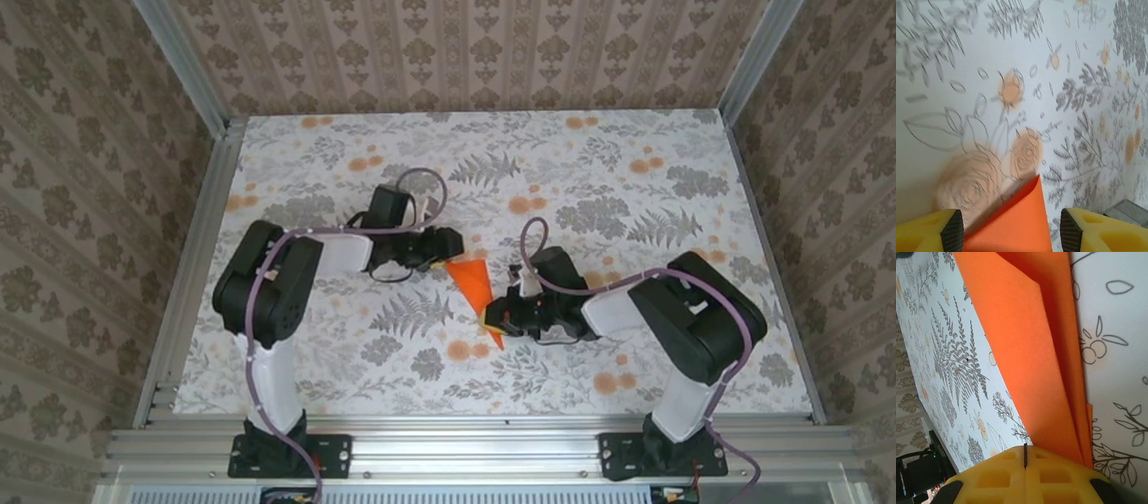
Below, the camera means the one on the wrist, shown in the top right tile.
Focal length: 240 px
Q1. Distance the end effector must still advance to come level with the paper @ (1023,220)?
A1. 29 mm.

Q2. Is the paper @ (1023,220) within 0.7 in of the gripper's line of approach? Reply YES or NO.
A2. NO.

